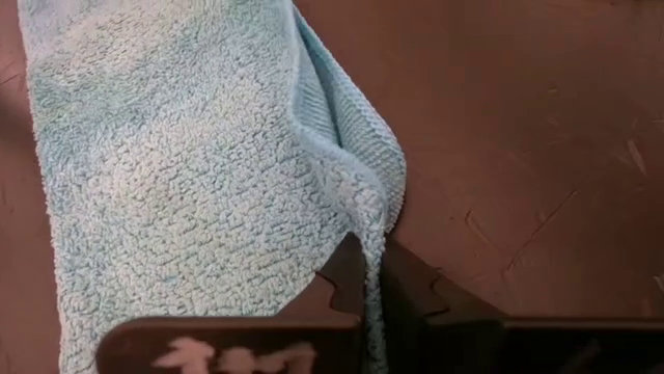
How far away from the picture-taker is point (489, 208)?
0.368 ft

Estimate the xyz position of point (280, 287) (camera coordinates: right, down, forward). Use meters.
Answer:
(-0.018, 0.034, 0.117)

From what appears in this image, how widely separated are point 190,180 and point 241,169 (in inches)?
0.89

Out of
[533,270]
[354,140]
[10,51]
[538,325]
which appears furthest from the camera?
[10,51]

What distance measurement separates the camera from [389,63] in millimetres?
142

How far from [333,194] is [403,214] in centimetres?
2.6

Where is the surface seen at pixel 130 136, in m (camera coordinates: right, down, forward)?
(-0.093, -0.024, 0.153)

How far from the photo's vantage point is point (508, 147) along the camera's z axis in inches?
4.65

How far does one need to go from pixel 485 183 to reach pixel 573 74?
55 millimetres

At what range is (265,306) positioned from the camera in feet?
0.38

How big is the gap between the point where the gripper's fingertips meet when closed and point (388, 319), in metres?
0.03

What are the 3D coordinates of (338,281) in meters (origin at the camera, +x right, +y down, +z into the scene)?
(0.001, 0.019, 0.071)

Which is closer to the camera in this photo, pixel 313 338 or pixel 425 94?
pixel 313 338

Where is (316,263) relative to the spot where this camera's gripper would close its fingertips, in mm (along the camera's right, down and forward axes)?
(-16, 7, 7)

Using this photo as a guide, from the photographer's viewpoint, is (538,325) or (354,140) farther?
(354,140)

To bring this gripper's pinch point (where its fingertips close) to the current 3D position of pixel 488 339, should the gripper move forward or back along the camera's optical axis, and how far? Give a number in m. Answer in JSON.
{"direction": "back", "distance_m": 0.070}

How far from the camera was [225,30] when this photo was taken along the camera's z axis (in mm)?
162

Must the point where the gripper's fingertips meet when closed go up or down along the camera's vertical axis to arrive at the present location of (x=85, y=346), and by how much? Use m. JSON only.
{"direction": "down", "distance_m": 0.040}

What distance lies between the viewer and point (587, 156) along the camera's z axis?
0.11 m

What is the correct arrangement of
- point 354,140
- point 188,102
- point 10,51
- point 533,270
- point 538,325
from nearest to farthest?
point 538,325 → point 533,270 → point 354,140 → point 188,102 → point 10,51

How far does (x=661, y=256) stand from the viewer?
9.7cm

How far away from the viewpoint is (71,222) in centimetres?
14.3

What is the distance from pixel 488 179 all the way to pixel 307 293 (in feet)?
0.27

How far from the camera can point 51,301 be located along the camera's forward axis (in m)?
0.14

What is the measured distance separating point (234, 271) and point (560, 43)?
0.496ft

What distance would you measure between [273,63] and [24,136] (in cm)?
14.2

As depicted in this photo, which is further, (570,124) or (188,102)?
(188,102)
